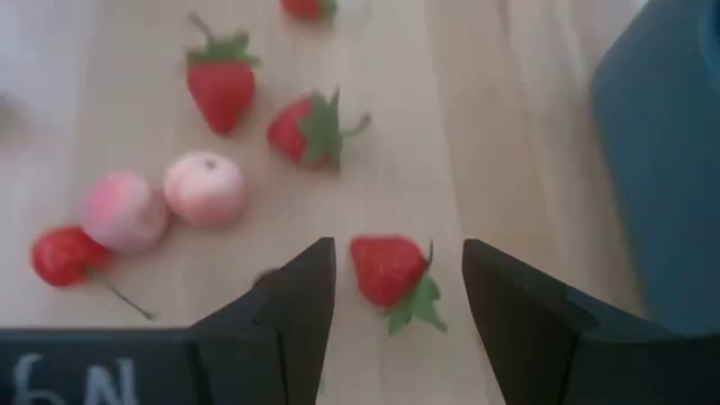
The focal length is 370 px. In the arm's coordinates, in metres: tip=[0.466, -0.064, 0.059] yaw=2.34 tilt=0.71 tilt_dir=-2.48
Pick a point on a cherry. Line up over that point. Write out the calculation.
Cherry: at (60, 253)
Going straight down, the gripper lands at: (375, 279)
Offset right in the picture ≈ -0.127 m
Offset up in the picture ≈ 0.008 m
Picture right, in the arm's axes = (cos(yaw), sin(yaw)) = (cos(2.34), sin(2.34)) = (-0.696, 0.718)
Picture up, in the arm's axes = (-sin(yaw), cos(yaw)) = (-0.718, -0.696)
Move = offset right × picture right + offset up × picture up = -0.127 × (-0.696, 0.718) + 0.008 × (-0.718, -0.696) = (0.083, -0.097) m
New position = tip + move = (0.466, -0.064) + (0.083, -0.097) = (0.549, -0.161) m
Length of the move = √(0.083² + (-0.097)²) = 0.128 m
Already lined up (within 0.02 m)? 0.128 ≥ 0.02, so no
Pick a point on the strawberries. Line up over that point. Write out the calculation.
Strawberries: at (221, 83)
Going straight down, the gripper lands at: (375, 279)
Offset right in the picture ≈ -0.072 m
Offset up in the picture ≈ 0.087 m
Picture right, in the arm's axes = (cos(yaw), sin(yaw)) = (cos(2.34), sin(2.34)) = (-0.696, 0.718)
Picture up, in the arm's axes = (-sin(yaw), cos(yaw)) = (-0.718, -0.696)
Move = offset right × picture right + offset up × picture up = -0.072 × (-0.696, 0.718) + 0.087 × (-0.718, -0.696) = (-0.012, -0.112) m
New position = tip + move = (0.466, -0.064) + (-0.012, -0.112) = (0.454, -0.176) m
Length of the move = √((-0.012)² + (-0.112)²) = 0.113 m
Already lined up (within 0.02 m)? 0.113 ≥ 0.02, so no
